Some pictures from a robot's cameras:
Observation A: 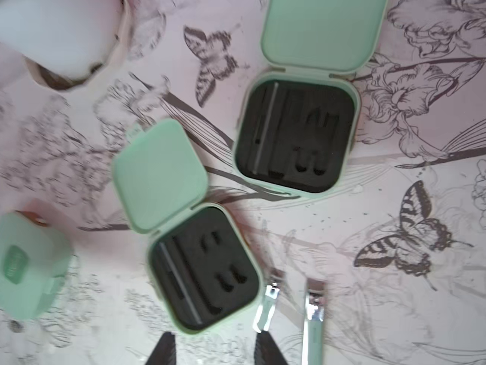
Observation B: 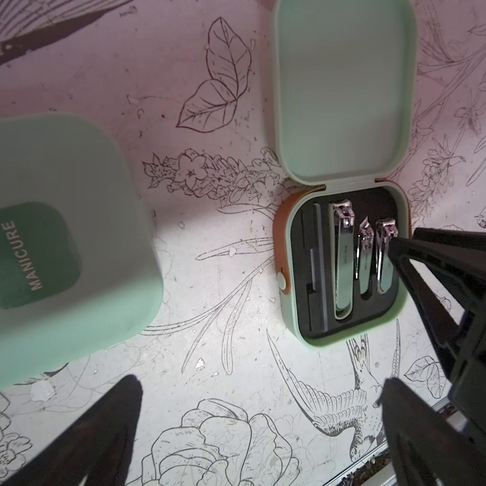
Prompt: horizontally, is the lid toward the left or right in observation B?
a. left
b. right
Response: b

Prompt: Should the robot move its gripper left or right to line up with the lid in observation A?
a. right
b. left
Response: b

